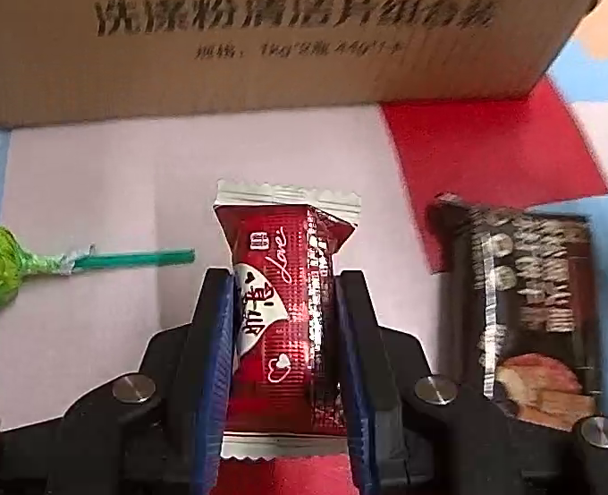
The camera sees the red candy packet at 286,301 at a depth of 4.4 inches.
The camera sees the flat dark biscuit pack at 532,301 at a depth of 6.4 inches.
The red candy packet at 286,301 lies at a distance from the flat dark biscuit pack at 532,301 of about 3.5 inches.
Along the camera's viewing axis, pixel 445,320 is 6.8 inches out.
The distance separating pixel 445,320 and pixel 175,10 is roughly 5.0 inches.
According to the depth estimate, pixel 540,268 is 6.6 inches from the camera.
